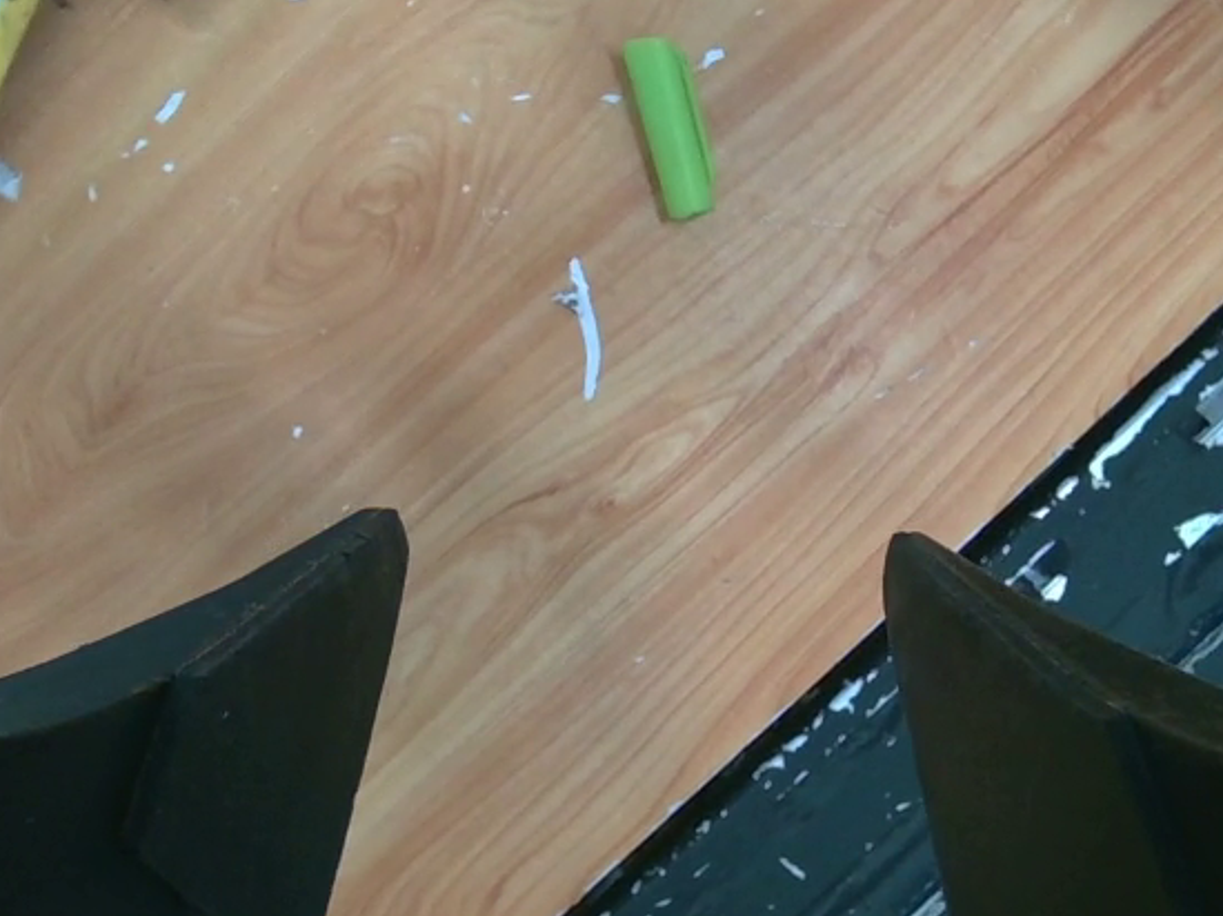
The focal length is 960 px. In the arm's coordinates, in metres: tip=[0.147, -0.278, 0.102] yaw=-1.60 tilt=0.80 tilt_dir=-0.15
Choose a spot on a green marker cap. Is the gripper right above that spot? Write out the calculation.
Green marker cap: at (657, 58)
Spot straight below the gripper: (598, 468)
Error right in the image ≈ 0.010 m
Error up in the image ≈ 0.095 m
Image right, in the arm's axes = (cos(yaw), sin(yaw)) = (cos(-1.60), sin(-1.60)) = (-0.029, -1.000)
Image up, in the arm's axes = (-sin(yaw), cos(yaw)) = (1.000, -0.029)
Move = error right × image right + error up × image up = 0.010 × (-0.029, -1.000) + 0.095 × (1.000, -0.029) = (0.095, -0.013) m
New position = tip + move = (0.147, -0.278) + (0.095, -0.013) = (0.242, -0.291) m
Length of the move = √(0.095² + (-0.013)²) = 0.096 m
Lined up (within 0.02 m)? 0.096 ≥ 0.02, so no
